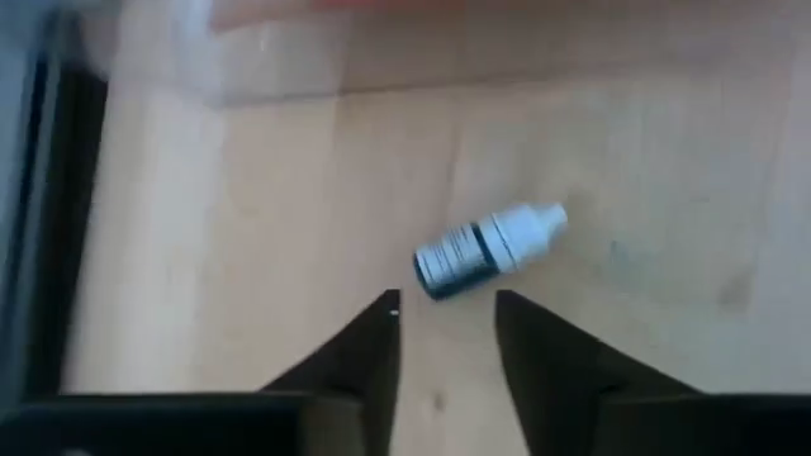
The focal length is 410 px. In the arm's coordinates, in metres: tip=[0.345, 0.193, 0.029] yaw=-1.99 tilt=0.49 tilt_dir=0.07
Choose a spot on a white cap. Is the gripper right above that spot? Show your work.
White cap: pixel (520, 229)
Going straight down, the gripper lands at: (461, 295)
Offset right in the image ≈ 0.020 m
Offset up in the image ≈ 0.021 m
Image right, in the arm's axes = (cos(yaw), sin(yaw)) = (cos(-1.99), sin(-1.99)) = (-0.407, -0.913)
Image up, in the arm's axes = (-sin(yaw), cos(yaw)) = (0.913, -0.407)
Move = offset right × image right + offset up × image up = 0.020 × (-0.407, -0.913) + 0.021 × (0.913, -0.407) = (0.011, -0.027) m
Target = tip + move = (0.345, 0.193) + (0.011, -0.027) = (0.356, 0.166) m
Distance to move = √(0.011² + (-0.027)²) = 0.029 m
Lined up (within 0.02 m)? 0.029 ≥ 0.02, so no
